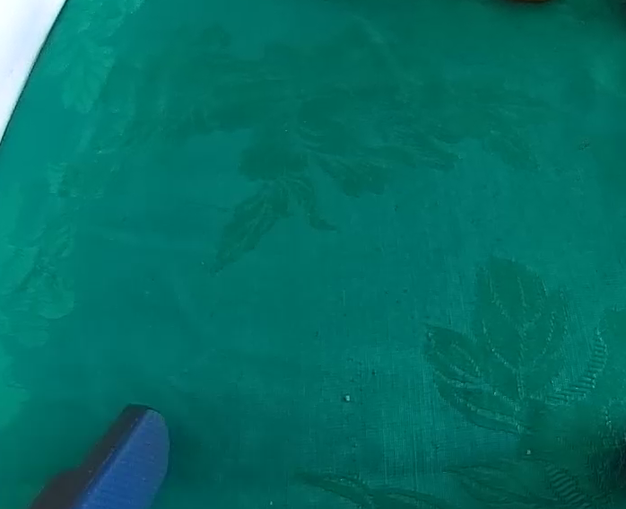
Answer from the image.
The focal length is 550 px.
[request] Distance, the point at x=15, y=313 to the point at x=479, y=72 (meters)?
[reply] about 0.167 meters
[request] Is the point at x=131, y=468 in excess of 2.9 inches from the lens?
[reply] yes
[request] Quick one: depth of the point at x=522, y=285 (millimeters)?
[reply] about 128 millimeters
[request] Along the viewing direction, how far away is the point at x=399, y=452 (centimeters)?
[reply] about 11.0 centimeters
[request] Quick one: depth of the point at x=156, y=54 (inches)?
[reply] about 8.2 inches
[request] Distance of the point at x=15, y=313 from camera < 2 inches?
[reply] no
